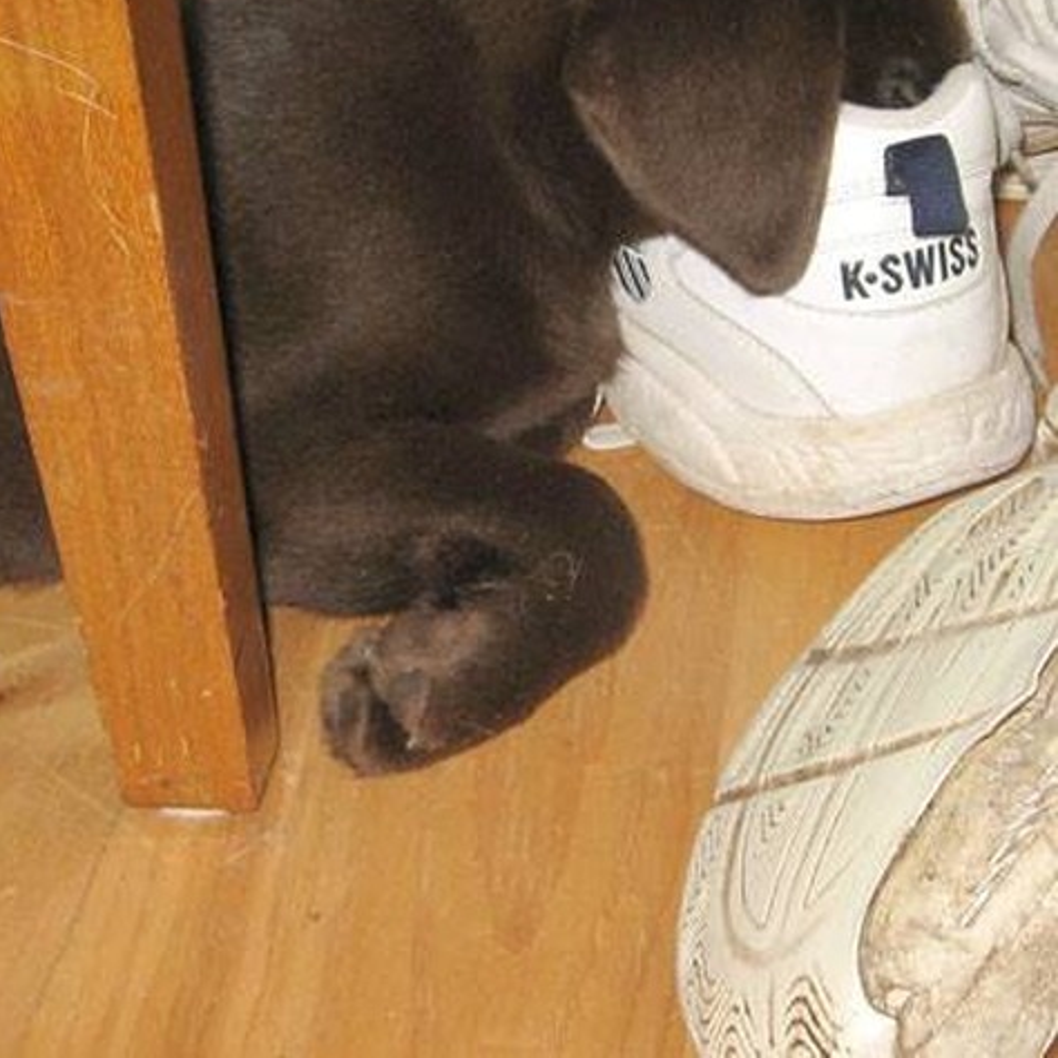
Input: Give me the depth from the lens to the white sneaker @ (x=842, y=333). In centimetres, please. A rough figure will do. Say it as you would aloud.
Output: eighty-seven centimetres
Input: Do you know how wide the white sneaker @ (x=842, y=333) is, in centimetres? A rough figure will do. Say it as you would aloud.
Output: ten centimetres
